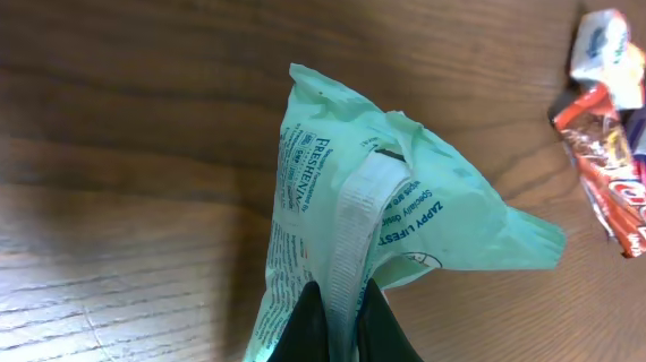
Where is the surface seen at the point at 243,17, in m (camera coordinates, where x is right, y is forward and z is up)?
(-0.032, 0.149, 0.066)

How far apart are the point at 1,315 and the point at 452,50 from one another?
0.236 metres

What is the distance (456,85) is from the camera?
0.220 metres

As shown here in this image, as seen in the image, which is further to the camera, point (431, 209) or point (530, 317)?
point (530, 317)

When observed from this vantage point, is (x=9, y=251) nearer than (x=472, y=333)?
Yes

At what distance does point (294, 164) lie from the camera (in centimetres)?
10.0

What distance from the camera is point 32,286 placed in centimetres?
11.7

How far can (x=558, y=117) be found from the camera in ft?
0.893

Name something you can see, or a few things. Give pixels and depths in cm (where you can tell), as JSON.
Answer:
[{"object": "green packet", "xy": [450, 220]}, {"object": "green pkt", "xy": [359, 192], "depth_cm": 8.6}]

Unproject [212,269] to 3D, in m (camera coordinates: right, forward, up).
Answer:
(-0.044, 0.147, -0.035)

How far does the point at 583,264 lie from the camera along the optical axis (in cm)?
31.9

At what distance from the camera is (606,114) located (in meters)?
0.265

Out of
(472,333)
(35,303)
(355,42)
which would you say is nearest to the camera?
(35,303)

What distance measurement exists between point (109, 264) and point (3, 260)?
0.028 m

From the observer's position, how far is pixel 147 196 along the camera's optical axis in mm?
133

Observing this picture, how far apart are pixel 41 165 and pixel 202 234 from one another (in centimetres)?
5.6

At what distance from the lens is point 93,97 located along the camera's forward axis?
0.123 meters

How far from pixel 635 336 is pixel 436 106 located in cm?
39.2
